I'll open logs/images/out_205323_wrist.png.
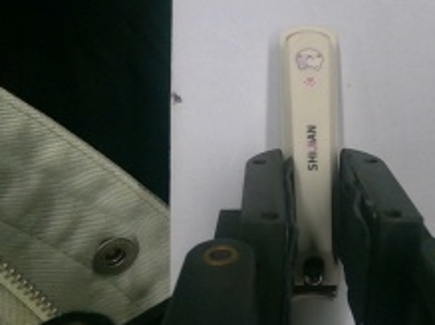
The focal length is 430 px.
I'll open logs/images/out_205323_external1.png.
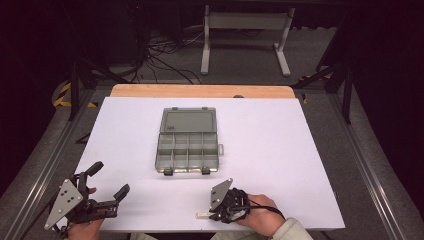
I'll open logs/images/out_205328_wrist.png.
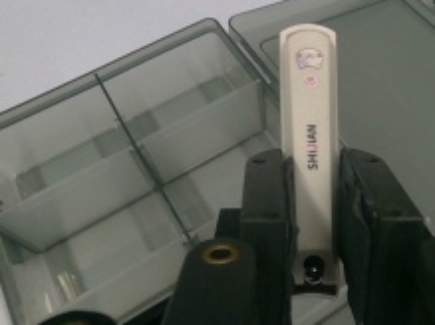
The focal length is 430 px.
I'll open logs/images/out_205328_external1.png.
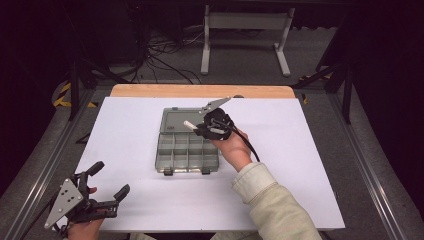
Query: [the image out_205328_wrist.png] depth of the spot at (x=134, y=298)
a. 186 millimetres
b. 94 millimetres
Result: a
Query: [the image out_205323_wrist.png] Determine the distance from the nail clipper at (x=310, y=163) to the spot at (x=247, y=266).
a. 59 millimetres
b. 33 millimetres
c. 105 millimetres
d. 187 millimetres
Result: b
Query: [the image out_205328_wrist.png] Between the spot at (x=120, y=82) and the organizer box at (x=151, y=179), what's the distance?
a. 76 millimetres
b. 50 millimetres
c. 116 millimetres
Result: b
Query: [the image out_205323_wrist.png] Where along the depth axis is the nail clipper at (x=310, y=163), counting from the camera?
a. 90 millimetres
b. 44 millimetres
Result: a
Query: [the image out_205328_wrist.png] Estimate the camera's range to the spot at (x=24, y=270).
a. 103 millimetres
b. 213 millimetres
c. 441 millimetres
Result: b
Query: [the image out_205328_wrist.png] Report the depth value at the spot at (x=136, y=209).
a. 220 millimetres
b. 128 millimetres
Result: a
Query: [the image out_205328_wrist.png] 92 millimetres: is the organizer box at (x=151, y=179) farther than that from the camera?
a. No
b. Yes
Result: b
